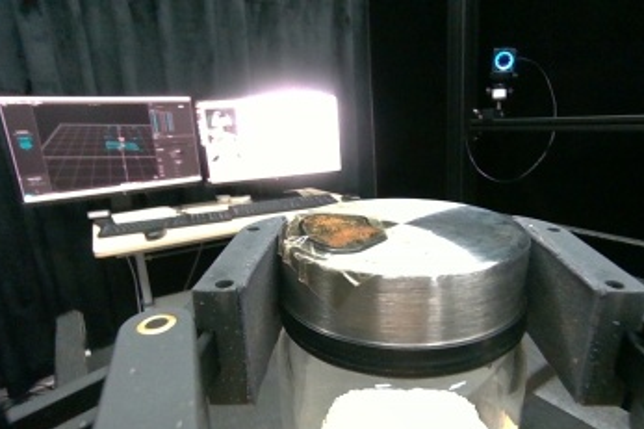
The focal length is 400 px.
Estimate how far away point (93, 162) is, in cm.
141.8
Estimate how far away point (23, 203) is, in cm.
133.7
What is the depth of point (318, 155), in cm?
183.9
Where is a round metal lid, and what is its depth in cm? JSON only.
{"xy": [416, 292], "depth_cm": 7.2}
